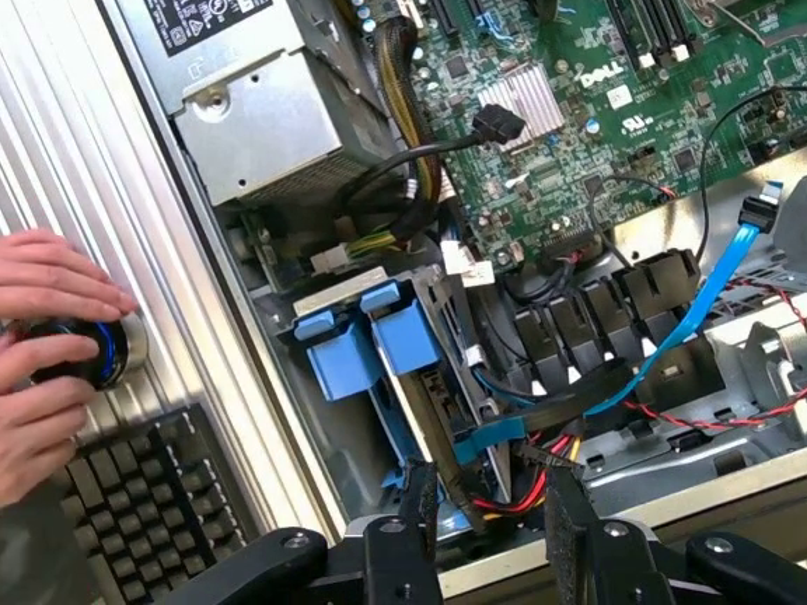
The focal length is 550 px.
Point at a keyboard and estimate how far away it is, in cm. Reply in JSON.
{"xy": [145, 500], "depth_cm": 40.0}
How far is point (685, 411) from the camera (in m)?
0.288
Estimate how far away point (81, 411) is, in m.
0.341
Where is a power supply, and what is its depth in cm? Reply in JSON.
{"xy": [257, 88], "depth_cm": 22.8}
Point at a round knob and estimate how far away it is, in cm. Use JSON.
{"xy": [104, 342], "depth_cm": 39.6}
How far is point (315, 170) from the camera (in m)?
0.246
